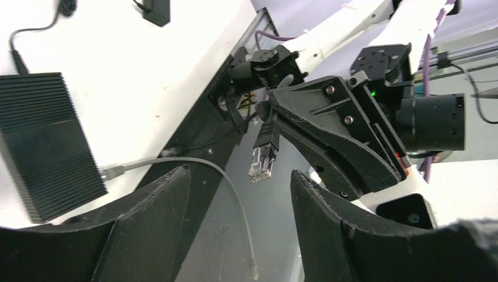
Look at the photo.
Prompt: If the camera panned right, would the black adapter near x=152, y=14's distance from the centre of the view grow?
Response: yes

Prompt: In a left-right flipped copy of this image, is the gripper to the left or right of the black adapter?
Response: left

